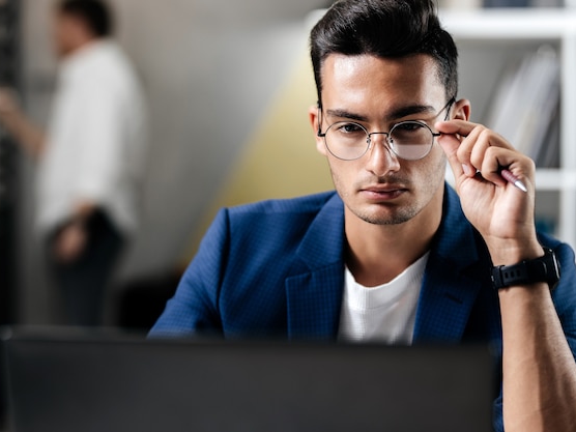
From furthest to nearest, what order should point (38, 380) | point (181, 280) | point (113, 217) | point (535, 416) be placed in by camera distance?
point (113, 217), point (181, 280), point (535, 416), point (38, 380)

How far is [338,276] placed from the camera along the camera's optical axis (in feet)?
3.88

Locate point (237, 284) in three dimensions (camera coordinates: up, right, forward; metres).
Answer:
(-0.10, -0.07, 1.21)

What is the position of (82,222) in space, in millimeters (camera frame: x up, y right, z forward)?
(-24, -787, 3274)

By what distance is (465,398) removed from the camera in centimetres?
69

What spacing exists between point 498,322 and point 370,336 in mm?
166

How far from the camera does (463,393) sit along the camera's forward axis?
70 centimetres

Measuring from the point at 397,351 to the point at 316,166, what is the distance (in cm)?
73

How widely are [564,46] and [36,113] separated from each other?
7.89 feet

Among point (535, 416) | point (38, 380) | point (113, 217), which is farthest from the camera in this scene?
point (113, 217)

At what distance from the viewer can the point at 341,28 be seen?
113 centimetres

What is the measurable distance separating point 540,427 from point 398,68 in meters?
0.47

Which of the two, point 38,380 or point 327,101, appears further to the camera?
point 327,101

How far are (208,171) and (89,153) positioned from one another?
0.74 meters

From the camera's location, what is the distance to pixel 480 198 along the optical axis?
1135 mm

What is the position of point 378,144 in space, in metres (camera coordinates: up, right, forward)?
(0.09, 0.12, 1.10)

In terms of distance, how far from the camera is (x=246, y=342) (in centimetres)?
73

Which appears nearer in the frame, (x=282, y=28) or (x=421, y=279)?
(x=421, y=279)

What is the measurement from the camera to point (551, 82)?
2.12 metres

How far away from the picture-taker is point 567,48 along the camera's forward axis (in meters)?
2.30

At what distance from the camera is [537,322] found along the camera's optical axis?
41.0 inches

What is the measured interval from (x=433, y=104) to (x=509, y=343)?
32cm

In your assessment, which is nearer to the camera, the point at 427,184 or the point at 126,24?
the point at 427,184
